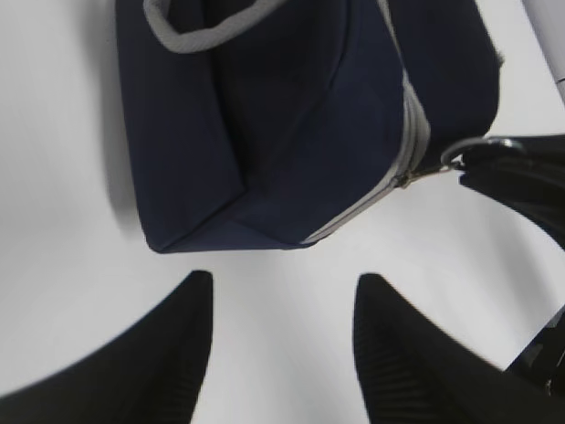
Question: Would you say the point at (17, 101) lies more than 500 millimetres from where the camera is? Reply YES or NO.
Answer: NO

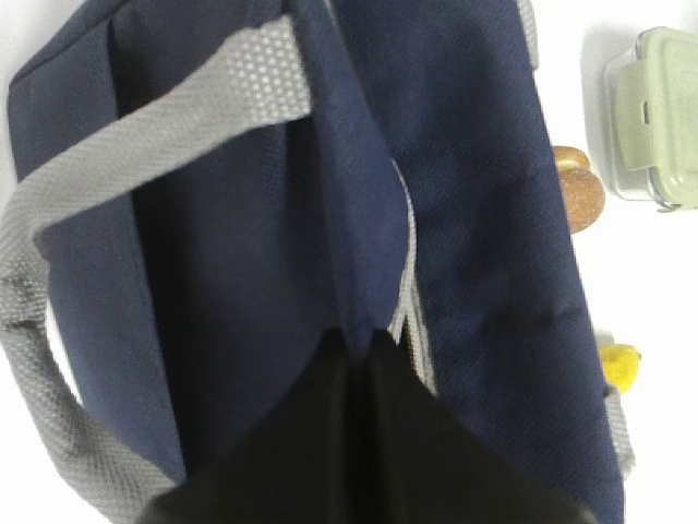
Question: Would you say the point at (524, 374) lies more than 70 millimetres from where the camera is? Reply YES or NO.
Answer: YES

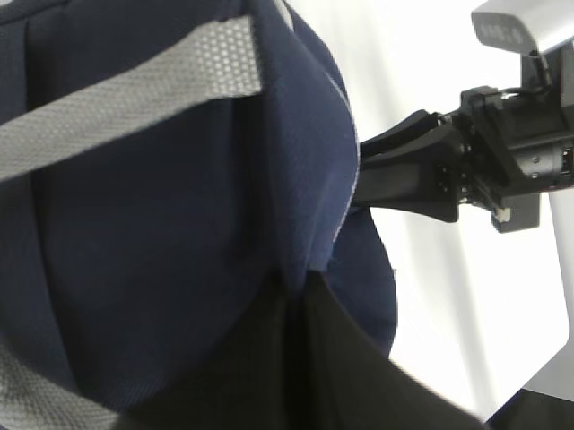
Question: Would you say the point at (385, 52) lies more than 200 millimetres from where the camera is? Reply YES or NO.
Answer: YES

